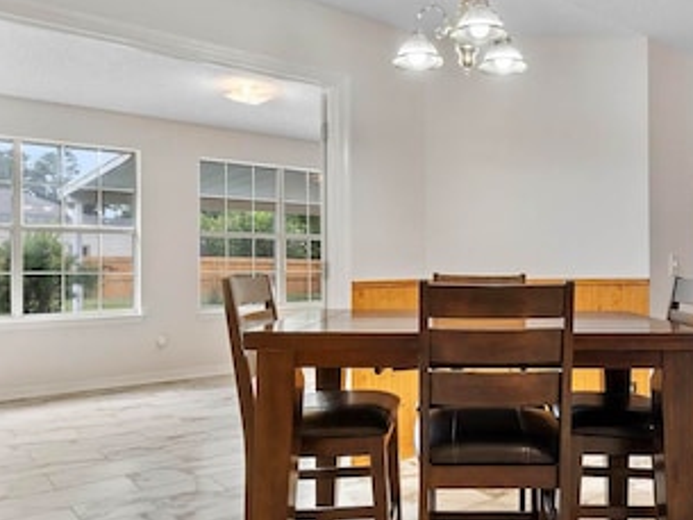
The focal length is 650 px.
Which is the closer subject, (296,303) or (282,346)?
(282,346)

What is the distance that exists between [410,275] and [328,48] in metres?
1.31

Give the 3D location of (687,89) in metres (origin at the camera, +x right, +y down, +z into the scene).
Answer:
(2.14, -1.07, 3.76)

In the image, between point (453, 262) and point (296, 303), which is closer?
point (453, 262)

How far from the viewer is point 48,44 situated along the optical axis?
4.47 metres

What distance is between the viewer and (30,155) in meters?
5.92

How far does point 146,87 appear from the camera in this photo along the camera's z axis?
5.29 metres

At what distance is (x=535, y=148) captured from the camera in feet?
12.2

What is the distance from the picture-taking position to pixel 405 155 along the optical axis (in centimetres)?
374

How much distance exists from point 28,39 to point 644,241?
391cm

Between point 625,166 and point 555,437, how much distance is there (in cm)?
232

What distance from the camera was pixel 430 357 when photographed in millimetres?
1644

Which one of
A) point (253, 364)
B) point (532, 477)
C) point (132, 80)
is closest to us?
point (532, 477)

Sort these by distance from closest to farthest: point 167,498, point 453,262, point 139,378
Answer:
point 167,498
point 453,262
point 139,378

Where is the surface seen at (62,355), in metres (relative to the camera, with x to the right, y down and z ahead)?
(-2.20, 0.77, 5.76)

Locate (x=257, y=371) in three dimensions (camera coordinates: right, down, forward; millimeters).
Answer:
(-229, 311, 1896)

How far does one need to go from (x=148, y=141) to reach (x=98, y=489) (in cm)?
362

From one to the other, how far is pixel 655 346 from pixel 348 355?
2.84 ft

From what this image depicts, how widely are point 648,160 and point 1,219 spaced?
5.02 meters

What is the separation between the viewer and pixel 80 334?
230 inches

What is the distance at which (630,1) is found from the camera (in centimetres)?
314

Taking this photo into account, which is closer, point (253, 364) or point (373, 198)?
point (253, 364)

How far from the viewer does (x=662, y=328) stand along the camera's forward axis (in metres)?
1.87
